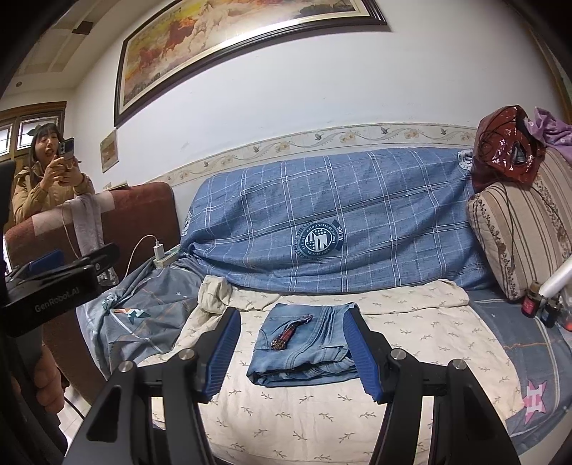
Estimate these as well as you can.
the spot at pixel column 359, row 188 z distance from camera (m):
0.659
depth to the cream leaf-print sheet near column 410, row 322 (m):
0.438
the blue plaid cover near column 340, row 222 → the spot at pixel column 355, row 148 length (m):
0.426
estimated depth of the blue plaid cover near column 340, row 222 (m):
0.680
